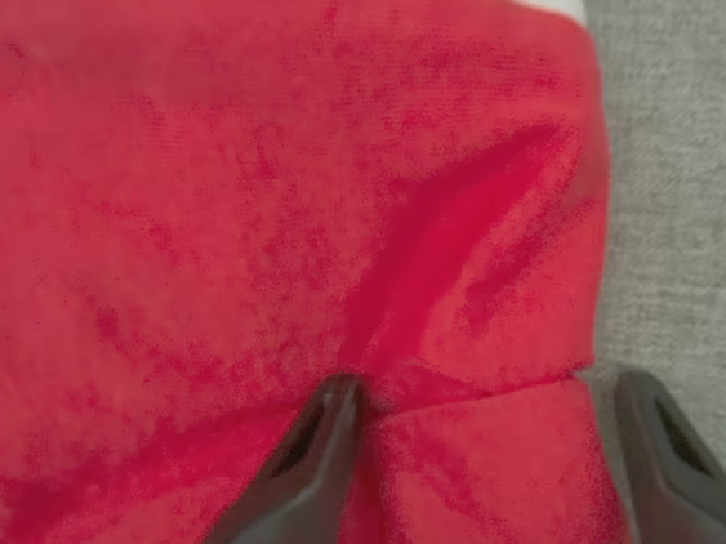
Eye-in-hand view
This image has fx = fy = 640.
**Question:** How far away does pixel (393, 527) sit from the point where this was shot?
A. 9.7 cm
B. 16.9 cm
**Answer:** A

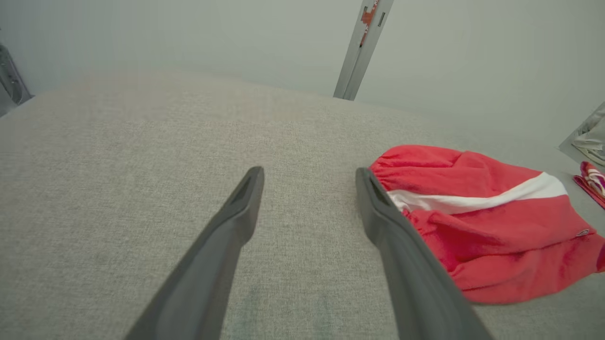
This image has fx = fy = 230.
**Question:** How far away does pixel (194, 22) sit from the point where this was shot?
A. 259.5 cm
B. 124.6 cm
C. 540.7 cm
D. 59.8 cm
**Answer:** D

